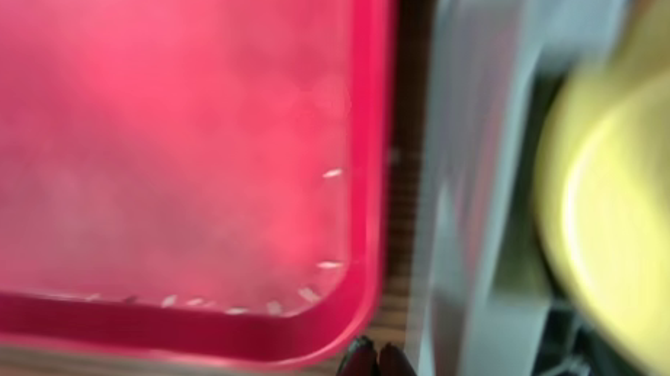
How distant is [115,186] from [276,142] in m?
0.066

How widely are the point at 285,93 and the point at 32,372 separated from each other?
7.57 inches

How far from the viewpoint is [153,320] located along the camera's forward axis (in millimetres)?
200

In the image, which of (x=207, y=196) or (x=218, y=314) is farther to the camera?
(x=218, y=314)

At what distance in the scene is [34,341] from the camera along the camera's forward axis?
20.6 cm

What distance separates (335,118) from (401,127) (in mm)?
22

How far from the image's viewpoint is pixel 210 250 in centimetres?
18.5

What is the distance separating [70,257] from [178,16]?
0.110m

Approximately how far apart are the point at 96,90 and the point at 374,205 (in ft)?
0.333

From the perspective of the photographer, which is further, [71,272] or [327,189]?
[71,272]

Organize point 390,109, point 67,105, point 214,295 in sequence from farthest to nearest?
1. point 214,295
2. point 67,105
3. point 390,109

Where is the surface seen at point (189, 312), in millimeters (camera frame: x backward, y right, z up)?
(-199, -59, -51)

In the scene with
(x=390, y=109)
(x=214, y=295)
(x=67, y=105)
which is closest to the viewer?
(x=390, y=109)

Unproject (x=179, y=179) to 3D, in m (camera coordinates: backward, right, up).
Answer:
(-0.174, -0.055, 0.003)

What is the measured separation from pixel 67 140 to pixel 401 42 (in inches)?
4.84

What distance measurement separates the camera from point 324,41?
144 millimetres

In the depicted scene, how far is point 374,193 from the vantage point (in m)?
0.147

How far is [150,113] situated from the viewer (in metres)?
0.166

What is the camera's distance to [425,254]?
0.536ft

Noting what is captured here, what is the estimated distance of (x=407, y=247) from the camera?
0.551 ft

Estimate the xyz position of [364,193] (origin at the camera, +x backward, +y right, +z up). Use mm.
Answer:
(-156, 10, -2)

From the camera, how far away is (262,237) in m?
0.178

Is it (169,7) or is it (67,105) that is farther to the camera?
(67,105)
